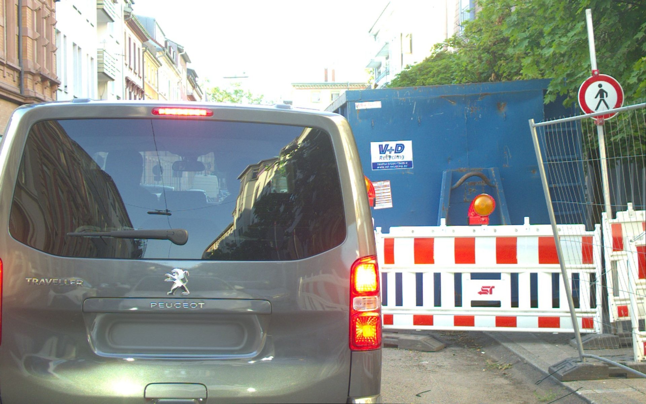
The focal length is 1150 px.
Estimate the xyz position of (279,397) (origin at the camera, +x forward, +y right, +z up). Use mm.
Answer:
(4842, -172, -832)

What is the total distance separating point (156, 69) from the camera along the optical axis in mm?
73151

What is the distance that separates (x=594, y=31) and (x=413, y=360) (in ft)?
11.5

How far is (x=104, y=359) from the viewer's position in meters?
4.78

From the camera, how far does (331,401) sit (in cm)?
483

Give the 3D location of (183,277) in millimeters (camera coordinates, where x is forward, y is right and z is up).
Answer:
(4783, -569, -330)

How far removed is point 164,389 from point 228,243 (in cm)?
65

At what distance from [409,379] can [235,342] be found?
4698 millimetres

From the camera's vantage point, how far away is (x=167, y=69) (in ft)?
262

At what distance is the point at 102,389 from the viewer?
4757 mm

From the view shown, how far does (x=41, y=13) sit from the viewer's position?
34319 mm

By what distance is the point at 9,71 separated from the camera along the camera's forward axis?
3117 centimetres

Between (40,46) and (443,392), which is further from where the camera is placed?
(40,46)

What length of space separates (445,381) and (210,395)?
15.7ft

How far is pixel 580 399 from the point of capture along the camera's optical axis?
8263mm

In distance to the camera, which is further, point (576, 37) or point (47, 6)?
point (47, 6)

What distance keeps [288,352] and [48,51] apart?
32677 millimetres

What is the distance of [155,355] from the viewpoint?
4794 mm

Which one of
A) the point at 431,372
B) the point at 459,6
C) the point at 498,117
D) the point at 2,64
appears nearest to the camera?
the point at 431,372

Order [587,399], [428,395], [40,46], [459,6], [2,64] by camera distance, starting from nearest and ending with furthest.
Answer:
[587,399], [428,395], [2,64], [40,46], [459,6]

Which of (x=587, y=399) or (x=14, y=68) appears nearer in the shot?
(x=587, y=399)

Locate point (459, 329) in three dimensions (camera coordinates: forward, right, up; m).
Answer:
(10.84, 1.30, -1.23)

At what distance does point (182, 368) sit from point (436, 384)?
15.3ft
